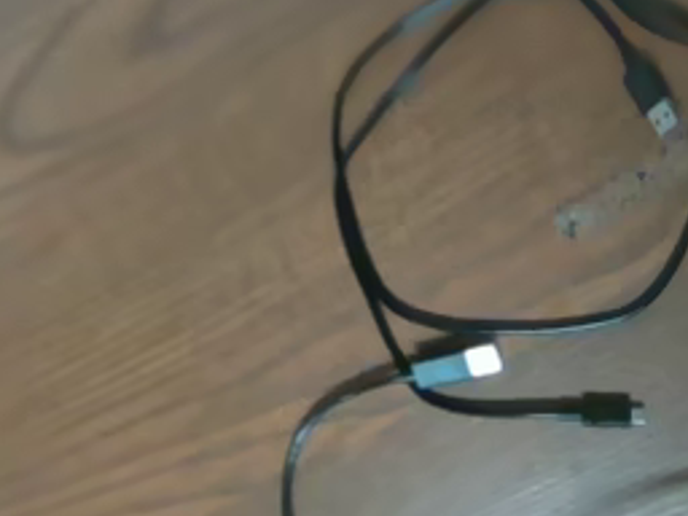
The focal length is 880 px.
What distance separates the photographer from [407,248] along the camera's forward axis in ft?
1.412

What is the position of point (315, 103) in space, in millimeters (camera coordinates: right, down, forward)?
(-15, -80, 450)

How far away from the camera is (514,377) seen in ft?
1.343

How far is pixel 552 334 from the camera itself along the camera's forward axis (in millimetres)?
405

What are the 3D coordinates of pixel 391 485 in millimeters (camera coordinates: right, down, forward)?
(23, 110, 428)

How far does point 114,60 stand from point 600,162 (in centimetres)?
27.4

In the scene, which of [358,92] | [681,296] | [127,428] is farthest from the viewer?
[127,428]

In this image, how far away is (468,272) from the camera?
41.9 centimetres

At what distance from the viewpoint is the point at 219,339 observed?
0.462 meters

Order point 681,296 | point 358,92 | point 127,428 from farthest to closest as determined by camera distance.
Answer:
point 127,428, point 358,92, point 681,296

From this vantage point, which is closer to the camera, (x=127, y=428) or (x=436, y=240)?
(x=436, y=240)

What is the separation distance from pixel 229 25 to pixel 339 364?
0.191 m

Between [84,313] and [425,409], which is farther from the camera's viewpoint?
[84,313]

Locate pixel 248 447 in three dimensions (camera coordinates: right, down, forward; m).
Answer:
(-0.049, 0.097, 0.454)

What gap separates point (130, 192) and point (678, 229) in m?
0.286

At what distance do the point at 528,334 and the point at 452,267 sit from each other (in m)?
0.048

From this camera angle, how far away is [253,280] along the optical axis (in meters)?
0.457

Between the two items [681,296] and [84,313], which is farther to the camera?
[84,313]

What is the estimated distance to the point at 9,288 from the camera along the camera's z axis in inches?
20.04

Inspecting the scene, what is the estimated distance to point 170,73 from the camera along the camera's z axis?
0.480 metres

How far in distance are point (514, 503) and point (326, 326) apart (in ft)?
0.406

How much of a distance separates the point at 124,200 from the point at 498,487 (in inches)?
9.86

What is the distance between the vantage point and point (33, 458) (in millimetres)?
498
